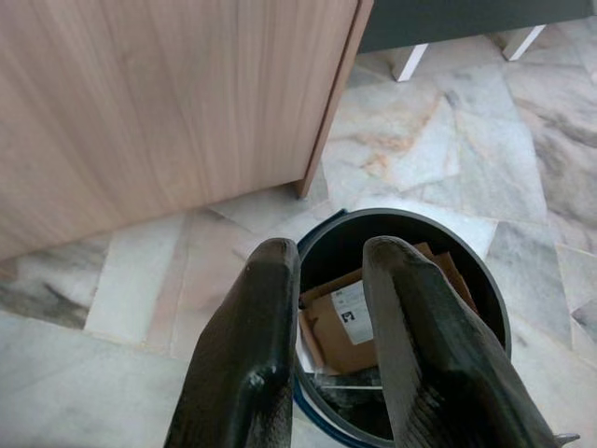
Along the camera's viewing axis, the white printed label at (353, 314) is 597 mm out.
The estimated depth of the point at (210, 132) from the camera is 499 mm.
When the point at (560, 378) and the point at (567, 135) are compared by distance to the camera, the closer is the point at (560, 378).
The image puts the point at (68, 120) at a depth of 395 mm.
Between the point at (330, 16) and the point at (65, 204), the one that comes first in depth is the point at (330, 16).
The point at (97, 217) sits 588 mm from the camera.
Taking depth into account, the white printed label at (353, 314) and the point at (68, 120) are 457 mm apart.
